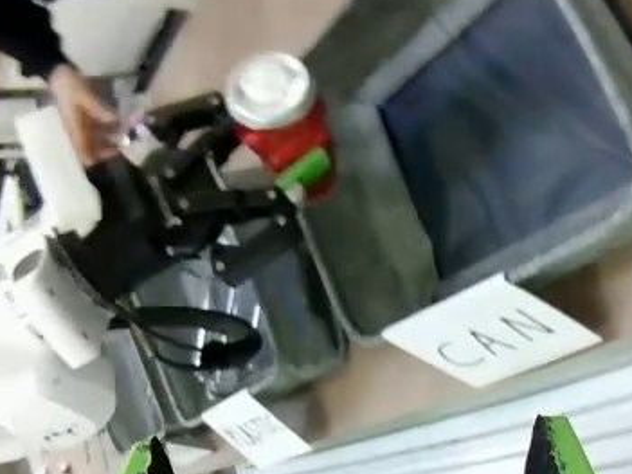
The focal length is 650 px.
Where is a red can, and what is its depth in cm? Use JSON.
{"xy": [272, 101], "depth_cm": 36.7}
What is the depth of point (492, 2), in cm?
44.1
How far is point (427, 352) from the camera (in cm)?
46.7
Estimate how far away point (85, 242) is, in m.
0.354
